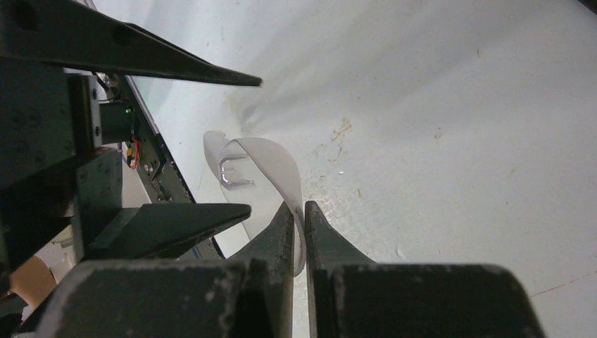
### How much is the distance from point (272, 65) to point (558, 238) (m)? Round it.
0.24m

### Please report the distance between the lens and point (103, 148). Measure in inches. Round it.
7in

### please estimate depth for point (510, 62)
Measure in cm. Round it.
17cm

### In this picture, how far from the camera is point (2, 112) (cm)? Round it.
9cm

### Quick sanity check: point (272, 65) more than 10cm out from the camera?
yes

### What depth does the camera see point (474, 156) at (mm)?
188mm

